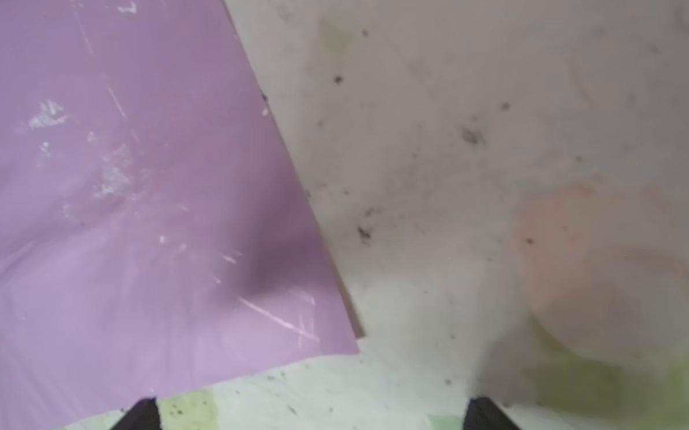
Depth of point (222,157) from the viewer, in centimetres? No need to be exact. 11 centimetres
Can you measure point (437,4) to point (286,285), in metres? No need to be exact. 0.08 metres
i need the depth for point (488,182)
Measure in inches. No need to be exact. 4 inches
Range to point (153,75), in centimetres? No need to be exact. 10 centimetres
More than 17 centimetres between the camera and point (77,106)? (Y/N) N
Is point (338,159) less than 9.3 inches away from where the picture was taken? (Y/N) Y
